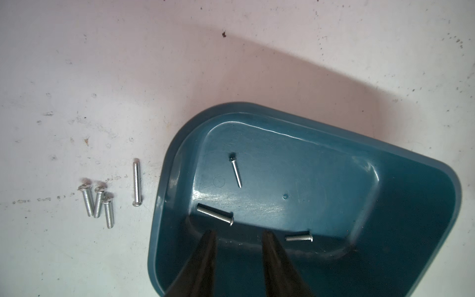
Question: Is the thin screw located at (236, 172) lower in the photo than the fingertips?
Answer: no

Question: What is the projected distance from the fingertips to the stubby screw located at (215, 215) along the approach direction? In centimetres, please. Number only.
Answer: 7.3

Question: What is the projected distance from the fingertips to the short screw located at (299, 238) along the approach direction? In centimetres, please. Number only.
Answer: 7.3

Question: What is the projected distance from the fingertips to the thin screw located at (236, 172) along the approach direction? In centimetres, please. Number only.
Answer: 8.5

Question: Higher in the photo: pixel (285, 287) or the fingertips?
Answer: the fingertips

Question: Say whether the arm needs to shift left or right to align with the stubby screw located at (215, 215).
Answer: left

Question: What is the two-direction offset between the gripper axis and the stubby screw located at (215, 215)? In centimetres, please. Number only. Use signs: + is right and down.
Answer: [-2.5, +6.3]

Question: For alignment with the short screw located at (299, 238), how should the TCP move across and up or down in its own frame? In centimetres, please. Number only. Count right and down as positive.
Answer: [+7.6, +10.0]

